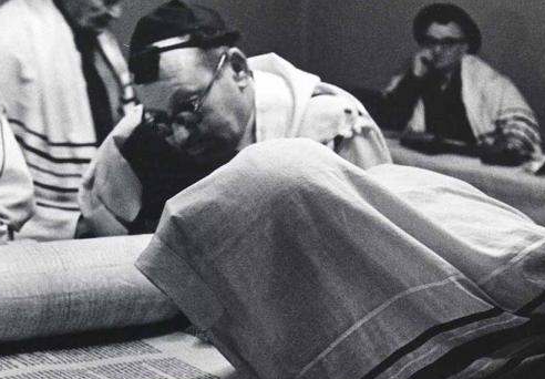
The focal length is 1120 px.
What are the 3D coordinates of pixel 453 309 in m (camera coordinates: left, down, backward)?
(-0.13, 0.09, -0.85)

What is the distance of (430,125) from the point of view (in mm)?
1319

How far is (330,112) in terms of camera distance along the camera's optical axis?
1.12 metres

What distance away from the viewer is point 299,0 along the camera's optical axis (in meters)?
1.11

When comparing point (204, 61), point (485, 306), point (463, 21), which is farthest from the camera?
point (463, 21)

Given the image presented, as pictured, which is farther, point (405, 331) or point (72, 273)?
point (72, 273)

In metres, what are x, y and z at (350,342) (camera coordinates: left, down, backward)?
(-0.06, 0.12, -0.87)

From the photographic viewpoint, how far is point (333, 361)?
878mm

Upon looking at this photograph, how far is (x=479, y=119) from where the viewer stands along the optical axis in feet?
4.39

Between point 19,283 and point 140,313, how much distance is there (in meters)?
0.14

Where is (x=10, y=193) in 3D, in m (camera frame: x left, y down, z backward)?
(0.33, 0.00, -1.40)

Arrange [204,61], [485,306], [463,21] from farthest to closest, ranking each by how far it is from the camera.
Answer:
[463,21] > [204,61] > [485,306]

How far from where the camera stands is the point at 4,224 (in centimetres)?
139

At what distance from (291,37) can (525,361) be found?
42 cm

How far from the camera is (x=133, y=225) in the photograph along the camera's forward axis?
1.30 metres

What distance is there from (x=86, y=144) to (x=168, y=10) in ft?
1.00

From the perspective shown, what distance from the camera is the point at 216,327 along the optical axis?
2.98ft

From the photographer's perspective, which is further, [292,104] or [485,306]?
[292,104]

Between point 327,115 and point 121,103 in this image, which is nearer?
point 327,115

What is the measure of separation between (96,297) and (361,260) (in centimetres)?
44

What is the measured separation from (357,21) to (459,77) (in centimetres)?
25

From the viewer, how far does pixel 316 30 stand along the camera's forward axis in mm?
1125

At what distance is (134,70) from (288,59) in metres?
0.17
